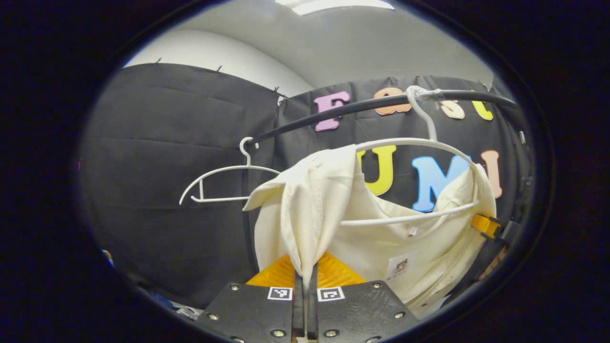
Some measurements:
Between the point at (222, 102) and the black rail at (362, 107), how far is it in m?
Estimated: 1.028 meters.
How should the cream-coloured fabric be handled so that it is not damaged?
Grip it gently without pulling hard.
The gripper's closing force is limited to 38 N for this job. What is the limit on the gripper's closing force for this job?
38 N.
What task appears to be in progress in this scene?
Placing a garment on a hanger.
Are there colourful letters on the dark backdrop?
Yes, there are.
